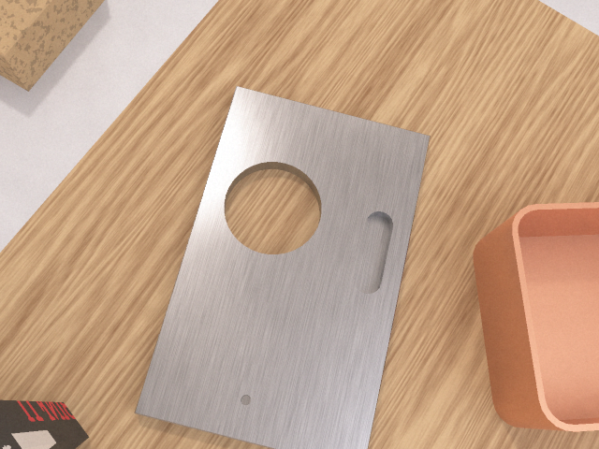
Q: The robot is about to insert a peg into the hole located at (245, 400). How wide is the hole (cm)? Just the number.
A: 0.4
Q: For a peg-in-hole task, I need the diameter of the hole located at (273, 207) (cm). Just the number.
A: 4.7
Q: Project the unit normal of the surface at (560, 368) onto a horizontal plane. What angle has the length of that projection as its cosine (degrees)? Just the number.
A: 90
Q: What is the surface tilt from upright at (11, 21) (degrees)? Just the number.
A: 90
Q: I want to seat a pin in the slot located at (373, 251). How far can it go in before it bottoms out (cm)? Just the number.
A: 0.7
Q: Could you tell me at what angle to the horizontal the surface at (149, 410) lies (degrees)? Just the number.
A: 1
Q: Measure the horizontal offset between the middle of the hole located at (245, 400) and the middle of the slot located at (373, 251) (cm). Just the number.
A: 9.0
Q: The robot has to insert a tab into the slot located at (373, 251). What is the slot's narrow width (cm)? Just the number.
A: 1.3
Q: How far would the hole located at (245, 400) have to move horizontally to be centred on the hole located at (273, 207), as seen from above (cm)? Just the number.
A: 9.0
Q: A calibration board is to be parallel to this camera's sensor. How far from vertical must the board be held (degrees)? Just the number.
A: 73
